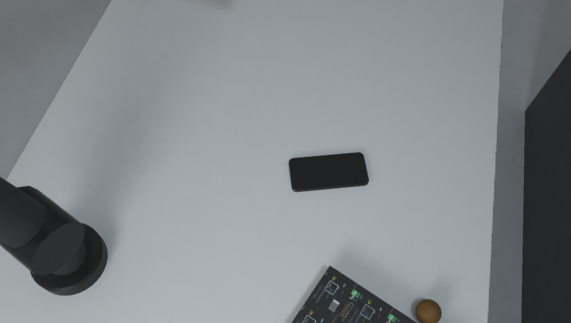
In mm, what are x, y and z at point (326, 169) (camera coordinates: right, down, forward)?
(76, 14, 921)

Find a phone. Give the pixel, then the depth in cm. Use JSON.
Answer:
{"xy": [328, 171], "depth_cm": 91.8}

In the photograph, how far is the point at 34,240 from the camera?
66.3 centimetres

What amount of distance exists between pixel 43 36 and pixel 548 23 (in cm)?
193.8

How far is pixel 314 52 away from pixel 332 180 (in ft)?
1.025

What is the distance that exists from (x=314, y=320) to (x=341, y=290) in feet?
0.212

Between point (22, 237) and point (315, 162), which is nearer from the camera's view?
point (22, 237)

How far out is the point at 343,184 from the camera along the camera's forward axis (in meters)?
0.905

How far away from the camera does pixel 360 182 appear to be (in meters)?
0.908

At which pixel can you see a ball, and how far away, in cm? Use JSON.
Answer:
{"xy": [428, 311], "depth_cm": 76.5}

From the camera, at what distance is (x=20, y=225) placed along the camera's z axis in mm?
631

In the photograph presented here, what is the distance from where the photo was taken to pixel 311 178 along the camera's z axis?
2.989 feet

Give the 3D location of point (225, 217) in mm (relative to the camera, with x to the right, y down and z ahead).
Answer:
(-105, 99, 882)

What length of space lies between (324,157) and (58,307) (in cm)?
51.7

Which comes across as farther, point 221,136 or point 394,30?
point 394,30

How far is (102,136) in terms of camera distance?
3.159 ft

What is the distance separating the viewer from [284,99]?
1.007 meters

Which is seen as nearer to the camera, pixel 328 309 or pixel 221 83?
pixel 328 309

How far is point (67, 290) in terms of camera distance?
0.787 meters
